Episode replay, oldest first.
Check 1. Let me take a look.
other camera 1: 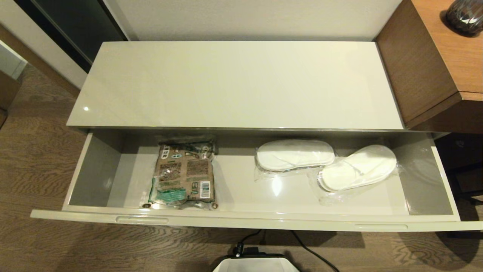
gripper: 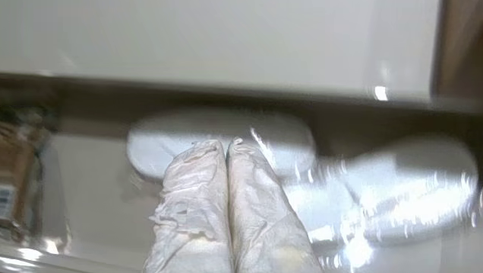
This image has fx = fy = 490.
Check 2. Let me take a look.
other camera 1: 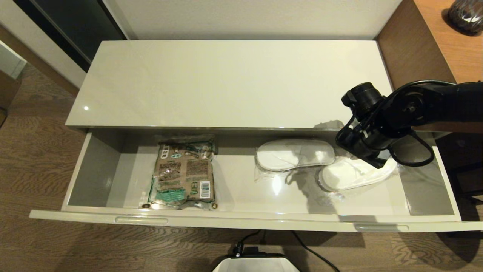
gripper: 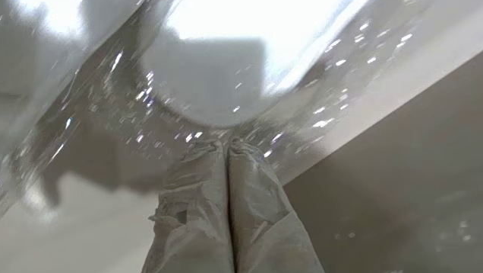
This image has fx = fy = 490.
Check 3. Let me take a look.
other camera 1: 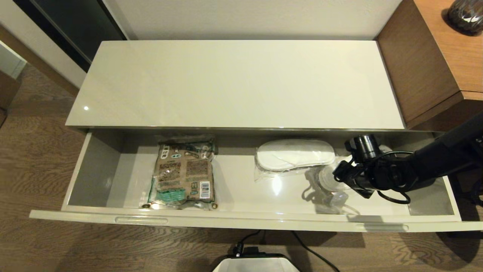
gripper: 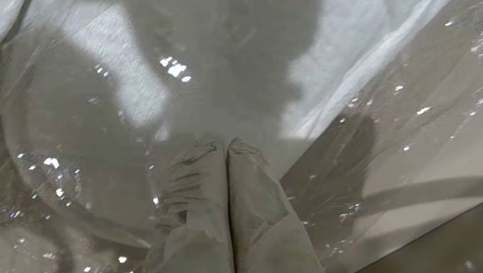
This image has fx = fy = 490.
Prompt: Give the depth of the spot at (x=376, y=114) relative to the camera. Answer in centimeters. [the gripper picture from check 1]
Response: Maybe 68.9 cm.

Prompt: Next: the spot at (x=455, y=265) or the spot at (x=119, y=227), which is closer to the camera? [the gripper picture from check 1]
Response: It's the spot at (x=455, y=265).

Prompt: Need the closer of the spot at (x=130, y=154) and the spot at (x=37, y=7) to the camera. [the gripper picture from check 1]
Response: The spot at (x=37, y=7).

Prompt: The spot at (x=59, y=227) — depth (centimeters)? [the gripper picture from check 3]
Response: Roughly 16.2 cm from the viewpoint.

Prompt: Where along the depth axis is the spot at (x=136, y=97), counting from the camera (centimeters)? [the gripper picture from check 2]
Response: Its depth is about 25.4 cm.

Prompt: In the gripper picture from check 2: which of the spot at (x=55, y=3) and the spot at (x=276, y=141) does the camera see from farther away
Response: the spot at (x=276, y=141)

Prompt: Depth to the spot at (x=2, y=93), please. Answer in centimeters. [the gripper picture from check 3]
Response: 14.0 cm.

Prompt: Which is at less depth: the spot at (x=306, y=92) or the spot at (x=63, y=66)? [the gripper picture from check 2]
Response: That's the spot at (x=63, y=66).

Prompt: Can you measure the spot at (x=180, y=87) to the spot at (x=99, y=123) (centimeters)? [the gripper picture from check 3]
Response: They're about 2.8 cm apart.

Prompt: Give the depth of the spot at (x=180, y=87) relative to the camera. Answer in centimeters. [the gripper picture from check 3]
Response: Roughly 14.7 cm.

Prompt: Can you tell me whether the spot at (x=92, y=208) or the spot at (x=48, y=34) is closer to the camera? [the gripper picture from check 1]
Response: That would be the spot at (x=48, y=34).

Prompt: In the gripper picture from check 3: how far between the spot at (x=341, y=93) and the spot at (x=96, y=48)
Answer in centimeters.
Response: Looks like 7.4 cm.

